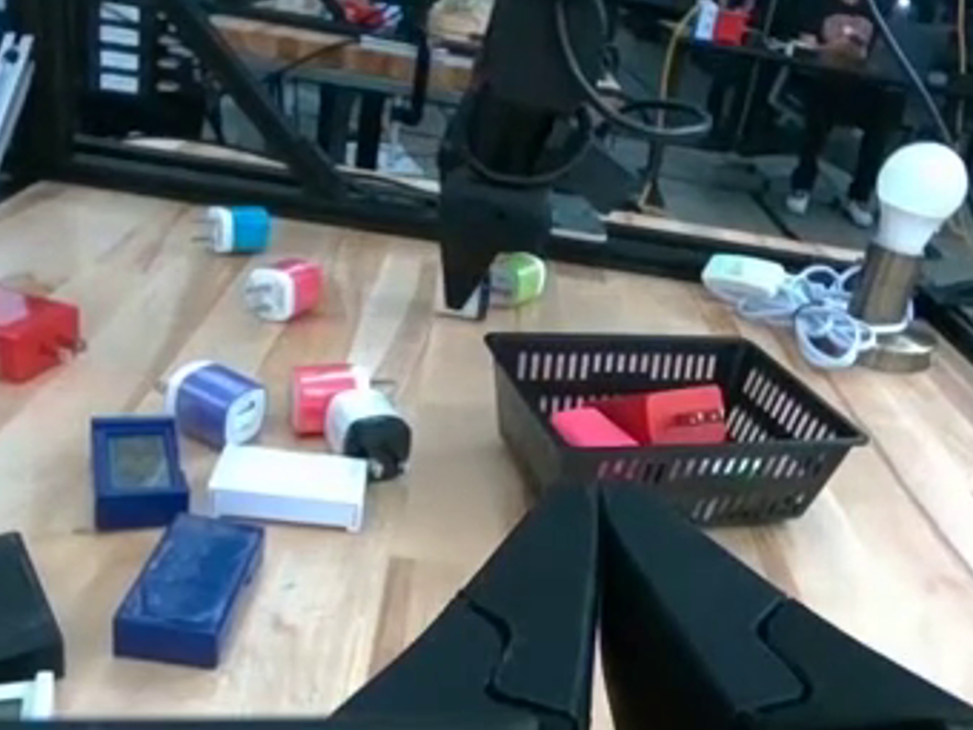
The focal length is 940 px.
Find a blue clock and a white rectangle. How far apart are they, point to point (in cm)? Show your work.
Blue clock: at (138, 479), depth ≈ 37.1 cm
White rectangle: at (290, 488), depth ≈ 38.1 cm
Gap across the image ≈ 5.8 cm
Depth gap = 38.1 - 37.1 = 1.0 cm
Distance = √(gap across the image² + depth gap²) = √(5.8² + 1.0²) = 5.9 cm
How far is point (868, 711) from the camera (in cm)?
5.8
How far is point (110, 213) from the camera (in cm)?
68.3
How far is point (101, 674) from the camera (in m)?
0.296
